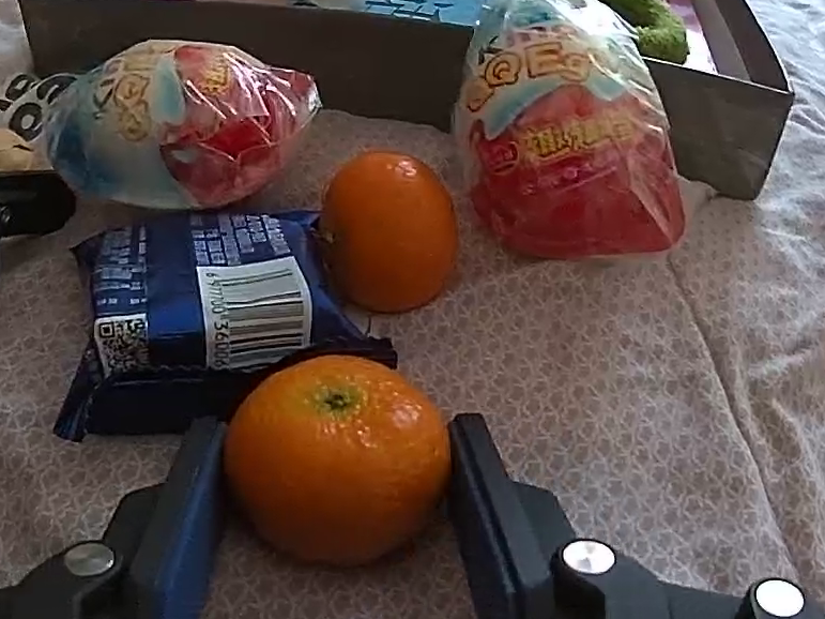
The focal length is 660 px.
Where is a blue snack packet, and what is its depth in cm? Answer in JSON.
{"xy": [201, 300], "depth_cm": 12.9}
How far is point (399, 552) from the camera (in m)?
0.11
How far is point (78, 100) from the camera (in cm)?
16.1
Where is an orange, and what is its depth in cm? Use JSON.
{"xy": [333, 454], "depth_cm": 10.2}
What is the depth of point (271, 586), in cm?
10.5
